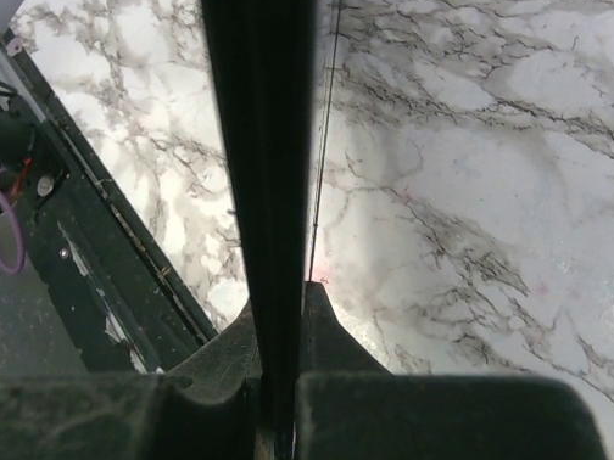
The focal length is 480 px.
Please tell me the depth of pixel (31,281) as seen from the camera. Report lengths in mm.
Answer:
Around 577 mm.
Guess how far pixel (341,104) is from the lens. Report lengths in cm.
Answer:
I'd say 42.3 cm.
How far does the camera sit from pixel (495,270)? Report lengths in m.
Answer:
Roughly 0.334 m from the viewpoint.
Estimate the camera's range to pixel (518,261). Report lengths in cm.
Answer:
Pixel (518,261) sits about 32.8 cm away.
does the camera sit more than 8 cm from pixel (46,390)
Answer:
no
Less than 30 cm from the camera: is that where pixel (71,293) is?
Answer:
no
